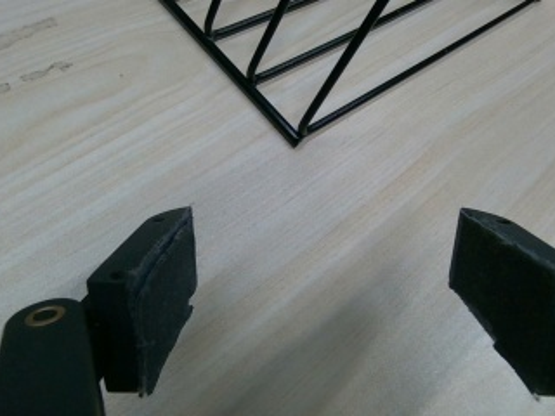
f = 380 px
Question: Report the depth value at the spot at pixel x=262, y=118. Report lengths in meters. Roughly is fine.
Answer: About 0.16 m.

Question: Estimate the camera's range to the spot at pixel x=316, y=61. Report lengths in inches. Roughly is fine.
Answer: About 7 in.

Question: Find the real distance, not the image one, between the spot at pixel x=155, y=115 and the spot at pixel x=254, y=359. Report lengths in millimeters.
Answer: About 99 mm.

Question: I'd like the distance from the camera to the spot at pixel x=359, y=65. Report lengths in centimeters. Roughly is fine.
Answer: About 18 cm.

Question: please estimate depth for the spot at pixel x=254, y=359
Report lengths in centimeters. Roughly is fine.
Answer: About 11 cm.

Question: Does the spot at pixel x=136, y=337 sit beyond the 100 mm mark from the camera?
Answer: No.

